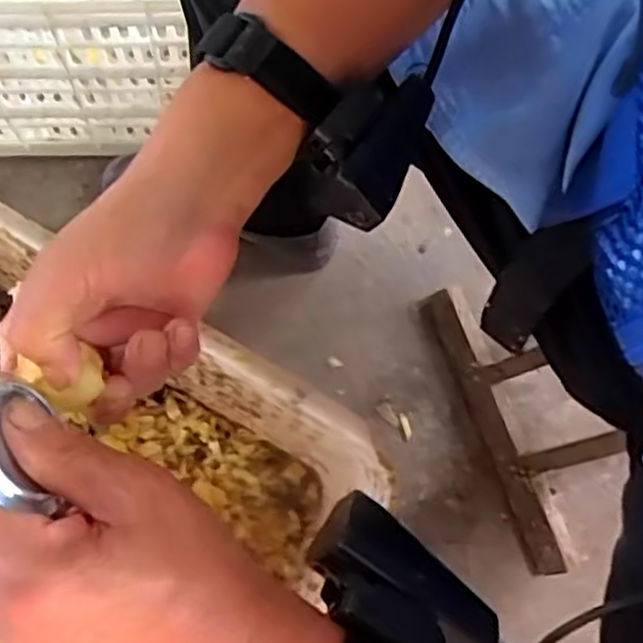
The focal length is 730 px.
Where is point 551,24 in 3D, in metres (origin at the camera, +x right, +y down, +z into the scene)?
(0.121, -0.158, 0.387)

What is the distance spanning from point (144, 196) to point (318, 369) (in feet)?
1.655

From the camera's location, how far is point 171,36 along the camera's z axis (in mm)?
588

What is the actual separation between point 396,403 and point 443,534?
0.435ft

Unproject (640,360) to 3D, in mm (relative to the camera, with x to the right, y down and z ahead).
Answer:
(127, 14, 314)

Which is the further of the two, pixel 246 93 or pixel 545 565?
pixel 545 565

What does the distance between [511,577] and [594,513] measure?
4.33 inches

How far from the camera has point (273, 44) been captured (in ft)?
0.962

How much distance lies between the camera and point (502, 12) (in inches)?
15.13

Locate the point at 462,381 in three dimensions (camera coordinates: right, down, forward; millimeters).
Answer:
(144, 60, 795)

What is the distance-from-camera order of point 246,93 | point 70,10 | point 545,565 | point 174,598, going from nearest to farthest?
point 174,598, point 246,93, point 70,10, point 545,565

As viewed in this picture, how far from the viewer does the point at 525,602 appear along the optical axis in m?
0.754

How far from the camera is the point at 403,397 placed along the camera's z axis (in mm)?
787

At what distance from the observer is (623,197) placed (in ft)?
1.020

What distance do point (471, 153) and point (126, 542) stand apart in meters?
0.265

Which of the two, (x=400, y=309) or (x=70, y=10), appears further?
(x=400, y=309)

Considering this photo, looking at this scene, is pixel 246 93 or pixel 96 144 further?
pixel 96 144

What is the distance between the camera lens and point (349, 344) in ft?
2.595

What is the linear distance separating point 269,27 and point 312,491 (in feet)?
1.739

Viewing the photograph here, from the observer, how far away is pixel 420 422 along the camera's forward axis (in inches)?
30.86

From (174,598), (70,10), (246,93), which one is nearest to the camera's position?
(174,598)

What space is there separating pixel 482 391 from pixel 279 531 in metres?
0.250

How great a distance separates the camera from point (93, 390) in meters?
0.307
